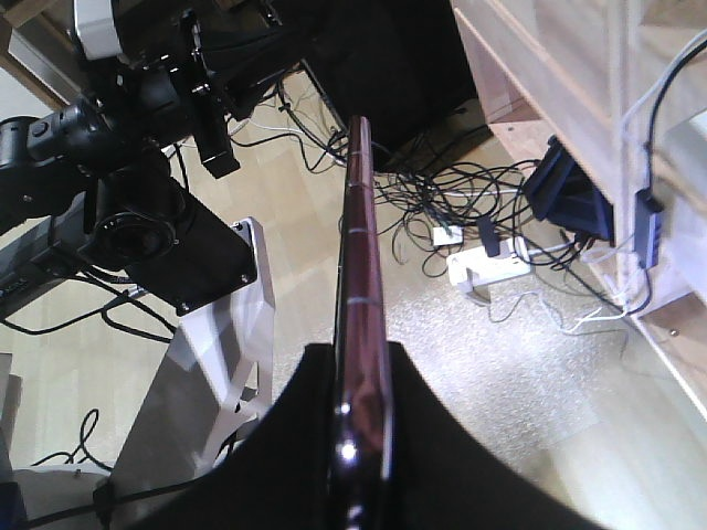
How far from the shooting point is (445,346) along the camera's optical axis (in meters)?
1.332

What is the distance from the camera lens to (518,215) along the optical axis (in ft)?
4.441

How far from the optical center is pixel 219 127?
1.245ft

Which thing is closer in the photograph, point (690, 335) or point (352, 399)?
point (352, 399)

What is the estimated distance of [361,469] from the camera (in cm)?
9.7

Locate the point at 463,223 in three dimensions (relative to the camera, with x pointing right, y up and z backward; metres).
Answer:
(0.279, 0.060, -1.444)

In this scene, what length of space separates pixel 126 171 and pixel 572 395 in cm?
104.1

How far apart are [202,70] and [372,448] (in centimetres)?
34.1

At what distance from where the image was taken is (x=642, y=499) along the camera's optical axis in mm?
1023

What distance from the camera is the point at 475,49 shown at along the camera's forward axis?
47.26 inches

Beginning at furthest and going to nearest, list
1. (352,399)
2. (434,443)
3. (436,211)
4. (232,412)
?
1. (436,211)
2. (232,412)
3. (352,399)
4. (434,443)

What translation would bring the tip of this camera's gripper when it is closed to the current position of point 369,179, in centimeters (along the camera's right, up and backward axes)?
(0.4, 5.0, -4.6)

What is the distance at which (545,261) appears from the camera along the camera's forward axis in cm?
129.6

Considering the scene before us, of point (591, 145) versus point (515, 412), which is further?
point (515, 412)

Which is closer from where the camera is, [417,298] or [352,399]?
[352,399]

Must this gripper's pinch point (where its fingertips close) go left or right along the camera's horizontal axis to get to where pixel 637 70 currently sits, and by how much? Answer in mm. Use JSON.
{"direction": "right", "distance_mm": 276}

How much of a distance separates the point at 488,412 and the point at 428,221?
0.534 meters

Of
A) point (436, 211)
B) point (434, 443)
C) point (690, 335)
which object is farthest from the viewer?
point (436, 211)

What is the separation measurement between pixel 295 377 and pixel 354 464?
19 mm

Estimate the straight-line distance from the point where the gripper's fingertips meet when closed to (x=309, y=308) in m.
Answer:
1.337

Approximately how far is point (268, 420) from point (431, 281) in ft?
4.453

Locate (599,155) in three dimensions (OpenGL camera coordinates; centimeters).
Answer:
(32.7, 12.4, -74.8)

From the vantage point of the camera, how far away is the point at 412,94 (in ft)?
4.874

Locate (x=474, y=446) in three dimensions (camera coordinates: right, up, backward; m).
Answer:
(0.016, -0.028, -0.077)

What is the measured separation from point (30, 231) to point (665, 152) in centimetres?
61.1

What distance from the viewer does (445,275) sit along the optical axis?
1.414 m

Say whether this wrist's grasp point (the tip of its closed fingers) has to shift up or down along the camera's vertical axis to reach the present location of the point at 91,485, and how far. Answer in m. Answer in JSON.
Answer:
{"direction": "down", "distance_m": 0.181}
